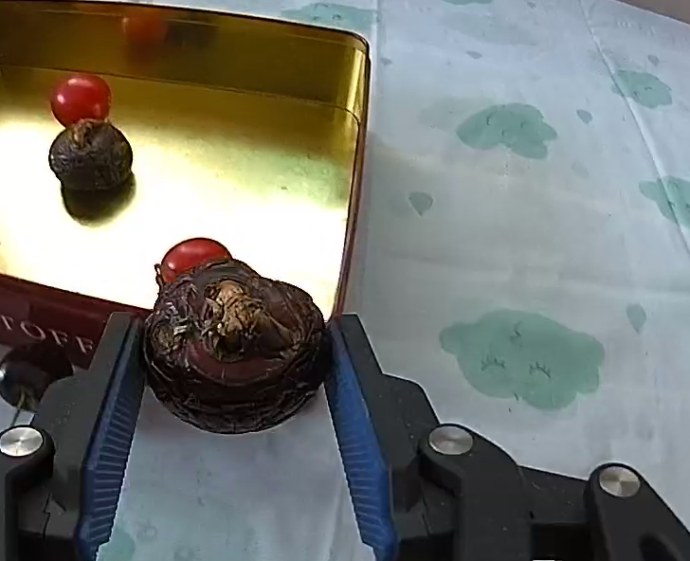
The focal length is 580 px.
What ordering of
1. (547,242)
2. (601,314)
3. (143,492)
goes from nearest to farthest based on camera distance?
(143,492) < (601,314) < (547,242)

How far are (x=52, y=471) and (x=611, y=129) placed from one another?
1.183 ft

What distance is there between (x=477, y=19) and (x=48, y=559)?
42.8cm

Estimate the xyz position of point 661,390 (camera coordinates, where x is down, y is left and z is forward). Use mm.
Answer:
(53, -141, 229)

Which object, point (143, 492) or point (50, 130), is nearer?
point (143, 492)

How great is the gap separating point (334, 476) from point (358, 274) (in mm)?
87

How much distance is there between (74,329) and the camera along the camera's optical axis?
175 millimetres

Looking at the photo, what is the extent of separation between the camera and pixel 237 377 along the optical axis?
10.6 cm

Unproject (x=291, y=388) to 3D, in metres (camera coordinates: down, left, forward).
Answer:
(0.021, 0.010, 0.113)

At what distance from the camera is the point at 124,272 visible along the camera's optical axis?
0.23 meters

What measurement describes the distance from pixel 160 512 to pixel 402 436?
0.12m

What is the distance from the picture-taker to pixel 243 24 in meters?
0.27

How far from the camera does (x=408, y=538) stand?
7.2 cm

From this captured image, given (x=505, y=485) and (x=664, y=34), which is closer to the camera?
(x=505, y=485)

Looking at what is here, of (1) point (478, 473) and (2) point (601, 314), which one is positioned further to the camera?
(2) point (601, 314)

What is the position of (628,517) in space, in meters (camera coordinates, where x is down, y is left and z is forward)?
(0.034, -0.041, 0.070)

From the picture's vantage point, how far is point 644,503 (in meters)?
0.07

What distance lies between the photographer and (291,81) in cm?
29.4

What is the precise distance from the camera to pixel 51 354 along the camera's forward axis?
0.18 meters

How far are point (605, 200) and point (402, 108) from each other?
4.95 inches

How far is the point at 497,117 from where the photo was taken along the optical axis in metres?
0.33

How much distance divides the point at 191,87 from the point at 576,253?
221 millimetres

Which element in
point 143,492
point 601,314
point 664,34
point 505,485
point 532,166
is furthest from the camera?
point 664,34
